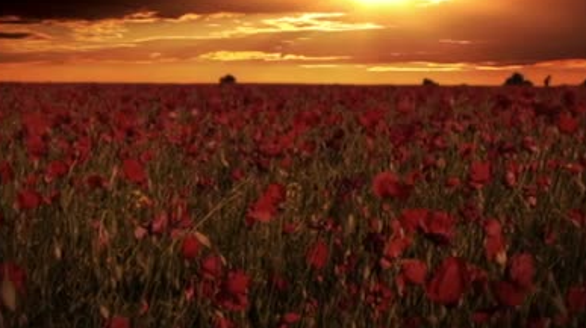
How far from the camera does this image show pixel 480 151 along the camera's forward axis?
7071mm

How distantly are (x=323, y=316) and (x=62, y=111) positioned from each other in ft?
17.9

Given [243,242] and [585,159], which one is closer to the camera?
[243,242]

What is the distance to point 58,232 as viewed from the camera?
11.8ft

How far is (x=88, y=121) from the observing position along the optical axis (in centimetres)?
905

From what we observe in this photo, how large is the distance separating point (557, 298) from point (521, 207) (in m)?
2.48

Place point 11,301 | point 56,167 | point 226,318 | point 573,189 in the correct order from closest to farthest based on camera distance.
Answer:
point 11,301 → point 226,318 → point 56,167 → point 573,189

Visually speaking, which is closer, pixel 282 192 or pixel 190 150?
pixel 282 192

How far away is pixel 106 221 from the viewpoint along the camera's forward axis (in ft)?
13.0

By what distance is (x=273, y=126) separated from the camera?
27.1 ft

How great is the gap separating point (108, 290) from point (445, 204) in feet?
7.41

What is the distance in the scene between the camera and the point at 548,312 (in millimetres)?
2963

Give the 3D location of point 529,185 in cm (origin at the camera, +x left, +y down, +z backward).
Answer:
(-150, 14, -505)

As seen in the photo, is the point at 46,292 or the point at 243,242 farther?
the point at 243,242

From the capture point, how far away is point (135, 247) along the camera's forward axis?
3.34 metres

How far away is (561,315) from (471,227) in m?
1.49

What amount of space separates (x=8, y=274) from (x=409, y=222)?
1.31 meters

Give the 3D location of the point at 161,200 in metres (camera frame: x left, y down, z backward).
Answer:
(0.72, 0.20, -4.36)

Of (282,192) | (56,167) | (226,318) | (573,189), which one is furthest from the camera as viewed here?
(573,189)

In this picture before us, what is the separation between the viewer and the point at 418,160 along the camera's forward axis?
6344mm

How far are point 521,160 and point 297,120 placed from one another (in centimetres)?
186

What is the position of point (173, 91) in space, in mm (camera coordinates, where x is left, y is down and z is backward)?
(2662, -1616, -17687)

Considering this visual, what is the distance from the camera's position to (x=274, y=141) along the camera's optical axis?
5.69 meters
